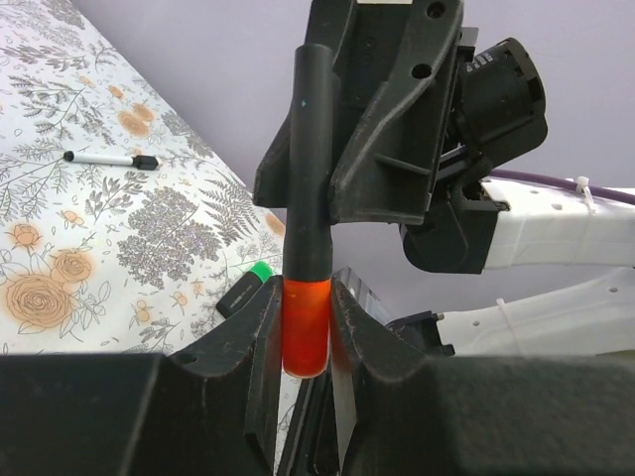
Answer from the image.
Tell me if the orange cap @ (305,332) is beyond 7 cm from the camera. (Y/N) -> Y
I'm trying to tell which is farther from the camera, the spot at (573,443) or the spot at (409,159). -> the spot at (409,159)
Is it more than 19 cm from the camera to the spot at (176,216)? (Y/N) -> Y
